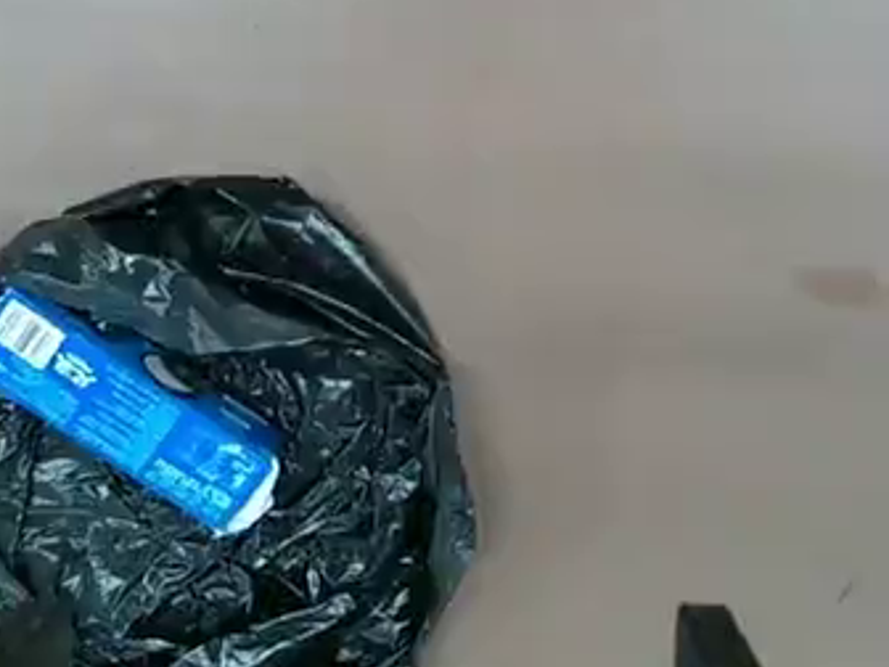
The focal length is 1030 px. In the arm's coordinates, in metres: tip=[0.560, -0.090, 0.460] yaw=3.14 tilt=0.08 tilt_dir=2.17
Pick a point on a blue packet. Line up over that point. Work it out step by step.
Blue packet: at (197, 451)
Spot straight below the gripper: (396, 223)
Error right in the picture ≈ -0.113 m
Error up in the picture ≈ -0.120 m
Picture right, in the arm's axes = (cos(yaw), sin(yaw)) = (cos(3.14), sin(3.14)) = (-1.000, 0.002)
Picture up, in the arm's axes = (-sin(yaw), cos(yaw)) = (-0.002, -1.000)
Move = error right · picture right + error up · picture up = -0.113 · (-1.000, 0.002) + (-0.120) · (-0.002, -1.000) = (0.113, 0.120) m
Goal = tip + move = (0.560, -0.090) + (0.113, 0.120) = (0.673, 0.030) m
Length of the move = √(0.113² + 0.120²) = 0.165 m
Already lined up (within 0.02 m)? 0.165 ≥ 0.02, so no
